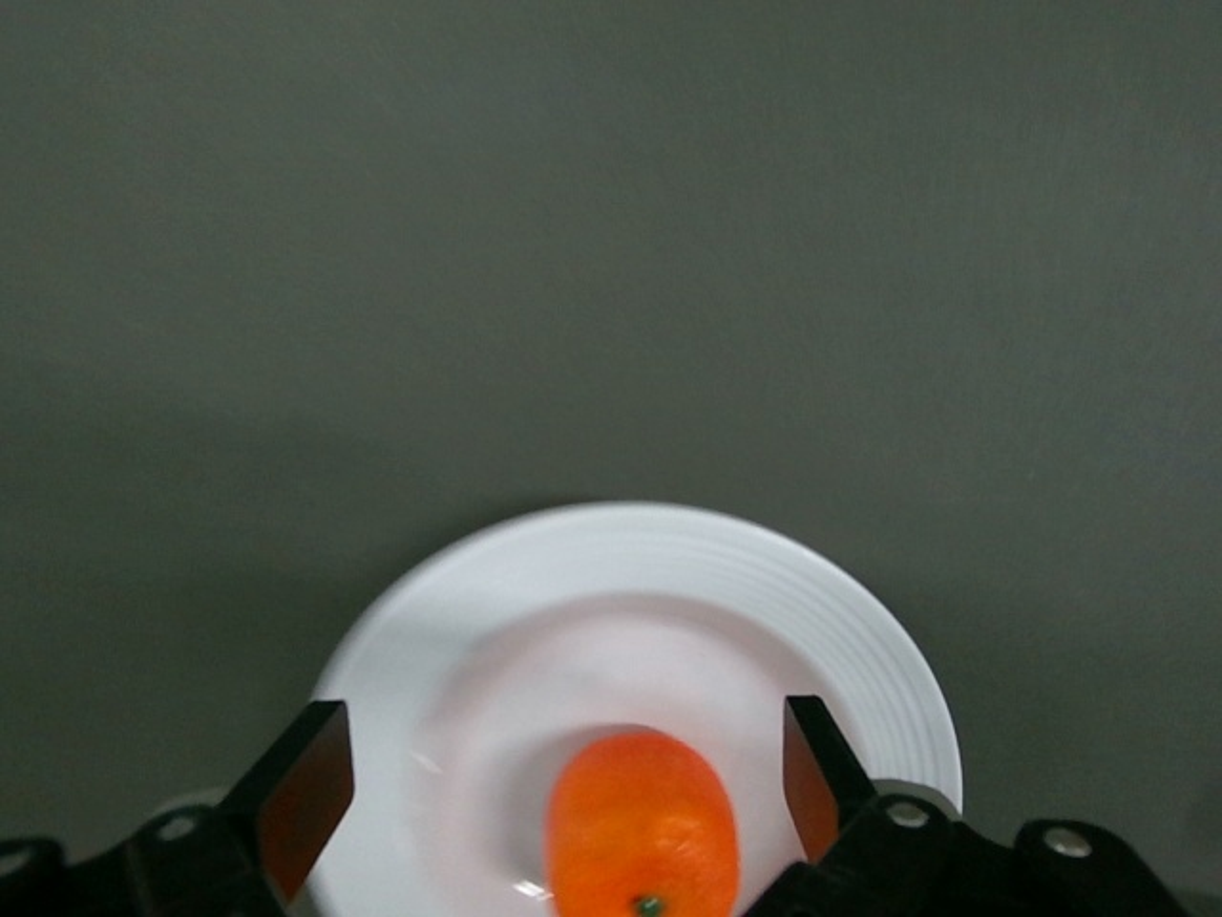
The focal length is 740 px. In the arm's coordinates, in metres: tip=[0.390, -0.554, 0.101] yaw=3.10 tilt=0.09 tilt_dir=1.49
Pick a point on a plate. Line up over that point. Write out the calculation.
Plate: at (569, 625)
Where the gripper would land: (586, 609)
Offset right in the image ~ -0.007 m
Offset up in the image ~ -0.009 m
Image right, in the arm's axes = (cos(yaw), sin(yaw)) = (cos(3.10), sin(3.10)) = (-0.999, 0.042)
Image up, in the arm's axes = (-sin(yaw), cos(yaw)) = (-0.042, -0.999)
Move = offset right * image right + offset up * image up = -0.007 * (-0.999, 0.042) + (-0.009) * (-0.042, -0.999) = (0.007, 0.009) m
Goal = tip + move = (0.390, -0.554) + (0.007, 0.009) = (0.397, -0.545) m
Length of the move = sqrt(0.007**2 + 0.009**2) = 0.011 m
Already lined up (within 0.02 m)? 0.011 < 0.02, so yes
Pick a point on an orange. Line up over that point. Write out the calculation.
Orange: at (642, 845)
Where the gripper would land: (586, 609)
Offset right in the image ~ 0.016 m
Offset up in the image ~ -0.055 m
Image right, in the arm's axes = (cos(yaw), sin(yaw)) = (cos(3.10), sin(3.10)) = (-0.999, 0.042)
Image up, in the arm's axes = (-sin(yaw), cos(yaw)) = (-0.042, -0.999)
Move = offset right * image right + offset up * image up = 0.016 * (-0.999, 0.042) + (-0.055) * (-0.042, -0.999) = (-0.014, 0.056) m
Goal = tip + move = (0.390, -0.554) + (-0.014, 0.056) = (0.376, -0.498) m
Length of the move = sqrt((-0.014)**2 + 0.056**2) = 0.058 m
Already lined up (within 0.02 m)? 0.058 >= 0.02, so no
